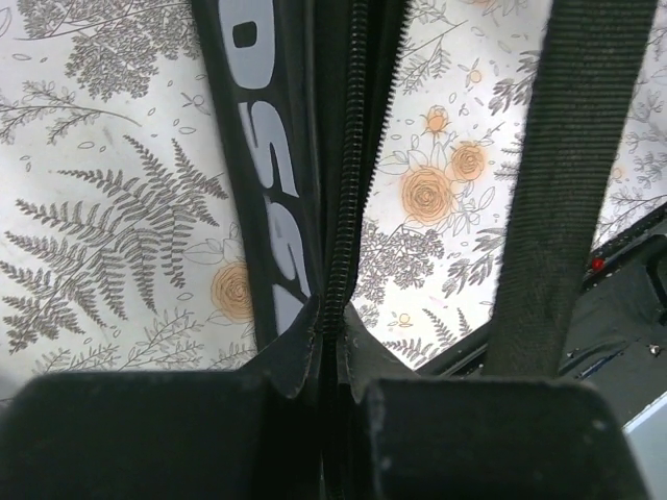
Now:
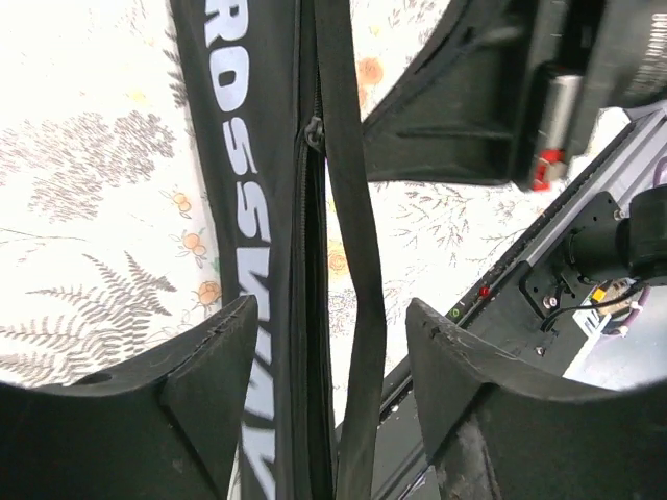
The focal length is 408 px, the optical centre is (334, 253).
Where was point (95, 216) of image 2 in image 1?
[144, 91]
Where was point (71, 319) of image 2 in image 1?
[106, 210]
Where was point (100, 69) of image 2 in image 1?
out of view
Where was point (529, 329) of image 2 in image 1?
[647, 321]
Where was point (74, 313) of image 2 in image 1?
[110, 204]
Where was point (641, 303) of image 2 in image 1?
out of view
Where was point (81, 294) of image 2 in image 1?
[120, 183]
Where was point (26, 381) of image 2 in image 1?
[53, 272]
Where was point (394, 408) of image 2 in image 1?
hidden
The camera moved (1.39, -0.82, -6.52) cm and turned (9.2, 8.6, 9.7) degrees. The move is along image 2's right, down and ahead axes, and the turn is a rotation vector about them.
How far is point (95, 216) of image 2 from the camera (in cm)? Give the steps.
Match in image 1: (144, 91)
Lens distortion: small
With the camera's turn undone = (144, 91) rotated by (-9.2, -8.6, -9.7) degrees = (53, 192)
Shift in x = 53 − 95 = -42 px
Pixels from centre = 53 − 334 = -281 px
Depth = (focal length × move right − pixels from centre × move ahead) / shift = (408 × 1.39 − (-281) × (-6.52)) / (-42) = (567.12 − 1832.12) / (-42) = -1265 / (-42) = 30.1 cm
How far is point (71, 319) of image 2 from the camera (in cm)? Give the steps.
Match in image 1: (106, 210)
Lens distortion: small
With the camera's turn undone = (106, 210) rotated by (-9.2, -8.6, -9.7) degrees = (18, 323)
Shift in x = 18 − 71 = -53 px
Pixels from centre = 18 − 334 = -316 px
Depth = (focal length × move right − pixels from centre × move ahead) / shift = (408 × 1.39 − (-316) × (-6.52)) / (-53) = (567.12 − 2060.32) / (-53) = -1493.2 / (-53) = 28.2 cm
